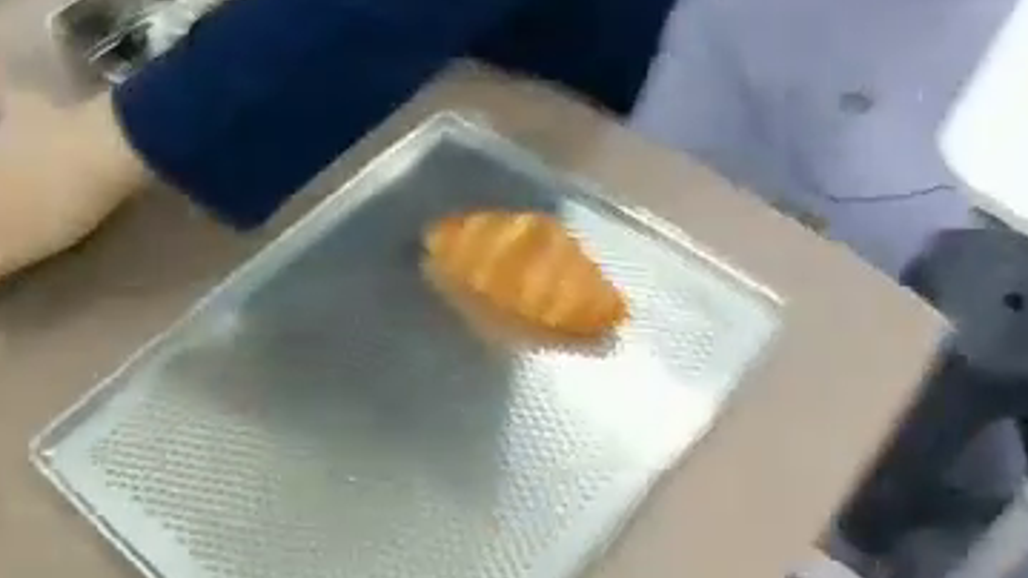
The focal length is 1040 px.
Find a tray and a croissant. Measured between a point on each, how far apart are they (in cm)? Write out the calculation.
Tray: pixel (362, 487), depth ≈ 61.2 cm
Croissant: pixel (522, 261), depth ≈ 64.8 cm
Gap in the image plane ≈ 17.0 cm
Depth gap = 64.8 - 61.2 = 3.6 cm
Distance = sqrt(gap in the image plane^2 + depth gap^2) = sqrt(17.0^2 + 3.6^2) = 17.4 cm
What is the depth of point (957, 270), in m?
1.263
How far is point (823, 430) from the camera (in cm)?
61.6
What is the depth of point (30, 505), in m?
0.619
